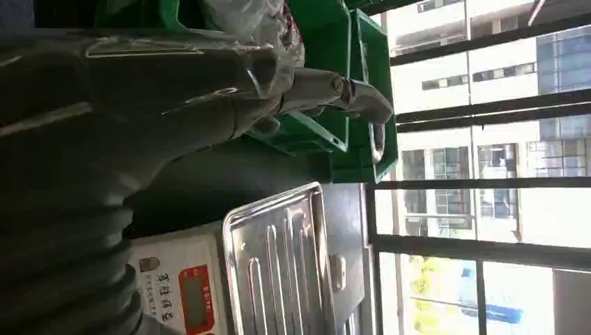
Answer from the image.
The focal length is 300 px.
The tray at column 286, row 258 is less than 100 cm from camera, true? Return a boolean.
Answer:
true
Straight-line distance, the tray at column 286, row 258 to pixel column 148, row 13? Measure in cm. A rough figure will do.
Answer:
35 cm
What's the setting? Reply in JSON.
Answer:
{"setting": "indoors, beside a large window"}
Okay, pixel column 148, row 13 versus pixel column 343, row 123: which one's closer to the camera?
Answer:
pixel column 148, row 13
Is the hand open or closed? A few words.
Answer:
Partly open, fingers curved
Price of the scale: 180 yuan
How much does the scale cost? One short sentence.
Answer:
The scale costs 180 yuan.
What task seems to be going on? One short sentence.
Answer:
The robot hand seems to be reaching toward the green bins, perhaps to pick something up for weighing.
